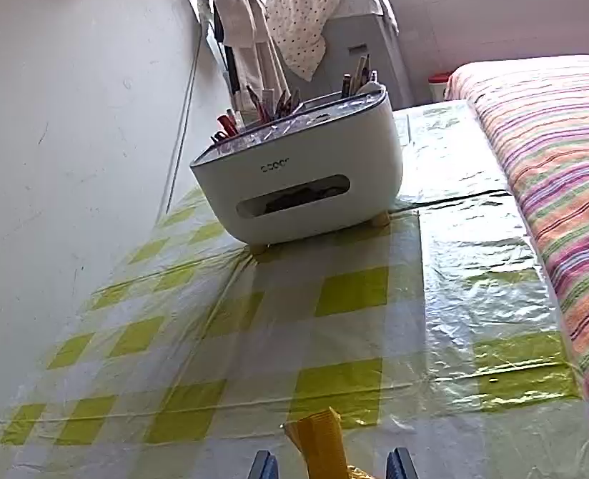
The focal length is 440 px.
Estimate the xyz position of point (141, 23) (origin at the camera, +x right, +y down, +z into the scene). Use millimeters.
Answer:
(-463, -683, 1179)

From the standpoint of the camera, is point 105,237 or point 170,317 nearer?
point 170,317

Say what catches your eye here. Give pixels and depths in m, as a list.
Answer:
- white desk organizer (304, 179): 0.401 m

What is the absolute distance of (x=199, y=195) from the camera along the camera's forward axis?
2.721ft

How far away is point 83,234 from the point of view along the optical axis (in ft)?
2.835

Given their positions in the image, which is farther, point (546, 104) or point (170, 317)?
point (546, 104)

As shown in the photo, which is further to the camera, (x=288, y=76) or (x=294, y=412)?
(x=288, y=76)

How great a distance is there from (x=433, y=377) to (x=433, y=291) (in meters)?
0.087

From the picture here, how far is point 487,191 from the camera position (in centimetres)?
42.1

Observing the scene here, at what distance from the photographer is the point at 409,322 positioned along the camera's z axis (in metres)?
0.284

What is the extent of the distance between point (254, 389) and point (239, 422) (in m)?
0.028

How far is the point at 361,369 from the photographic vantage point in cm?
26.1

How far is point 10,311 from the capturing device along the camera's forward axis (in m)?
0.660

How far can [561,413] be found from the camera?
0.175 m

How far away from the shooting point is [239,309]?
0.386 metres

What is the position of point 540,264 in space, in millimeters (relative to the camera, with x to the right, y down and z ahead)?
(181, 10, 292)

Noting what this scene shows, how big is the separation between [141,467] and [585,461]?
0.264 m
